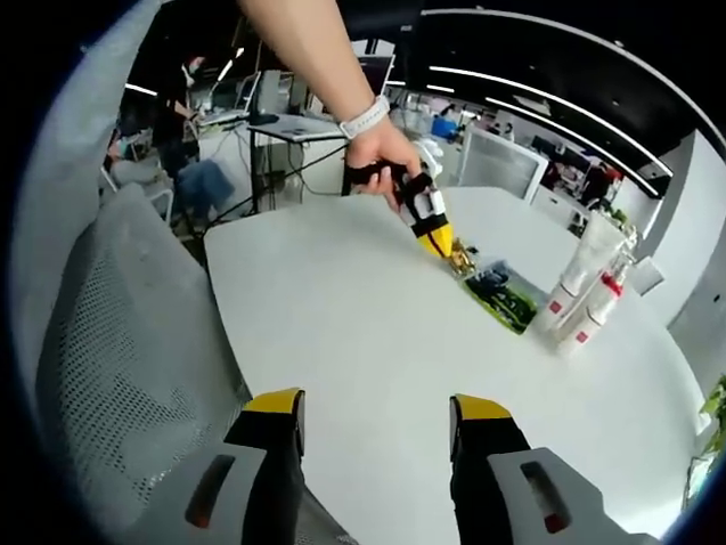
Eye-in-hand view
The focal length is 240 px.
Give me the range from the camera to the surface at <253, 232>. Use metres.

Roughly 0.361 metres.

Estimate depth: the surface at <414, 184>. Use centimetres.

I'd estimate 30.7 centimetres.

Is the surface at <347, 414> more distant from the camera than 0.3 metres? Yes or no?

no

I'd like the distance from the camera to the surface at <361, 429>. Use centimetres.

Maybe 16.4 centimetres.

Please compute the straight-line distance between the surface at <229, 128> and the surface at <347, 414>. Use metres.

1.658 metres or so.

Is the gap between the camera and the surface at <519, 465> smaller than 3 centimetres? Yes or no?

no

